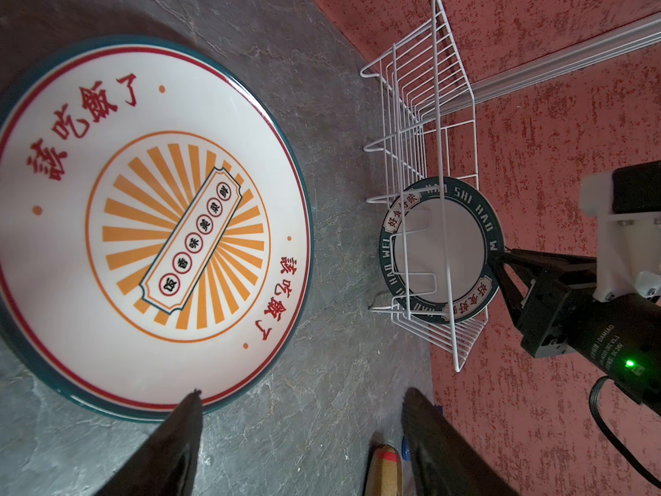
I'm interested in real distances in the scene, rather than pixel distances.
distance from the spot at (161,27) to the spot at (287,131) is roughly 133 mm
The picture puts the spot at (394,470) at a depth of 382 mm.
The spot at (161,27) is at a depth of 181 mm.
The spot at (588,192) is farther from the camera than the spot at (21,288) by 128 mm.
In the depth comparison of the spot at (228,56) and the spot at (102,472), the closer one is the spot at (102,472).
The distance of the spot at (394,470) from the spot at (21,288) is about 437 mm.
